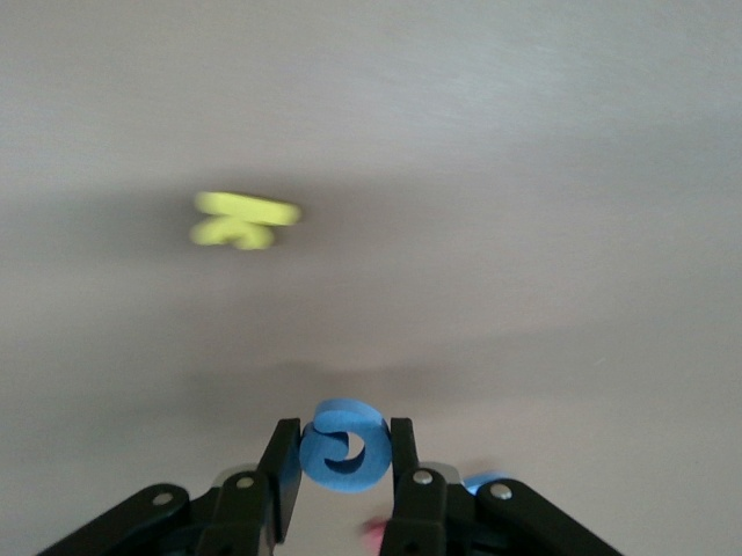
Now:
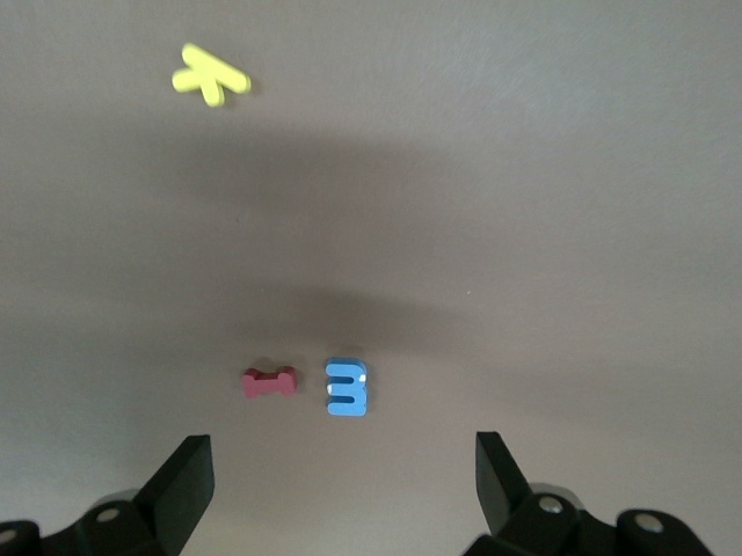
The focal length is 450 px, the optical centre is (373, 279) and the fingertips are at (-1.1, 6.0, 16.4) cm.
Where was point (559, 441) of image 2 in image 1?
out of view
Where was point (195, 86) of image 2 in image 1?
[222, 237]
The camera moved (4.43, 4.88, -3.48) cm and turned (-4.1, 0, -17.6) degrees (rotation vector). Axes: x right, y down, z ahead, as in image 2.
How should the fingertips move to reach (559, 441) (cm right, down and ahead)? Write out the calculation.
In image 1: out of view, so can't triangulate
Estimated depth ≈ 28.2 cm
Right of the camera ≈ 11.8 cm
Down from the camera ≈ 10.3 cm
From the fingertips = (right, down, depth) − fingertips = (11.8, 10.3, 28.2) − (-1.1, 6.0, 16.4) = (12.9, 4.3, 11.8) cm
Between the fingers? no
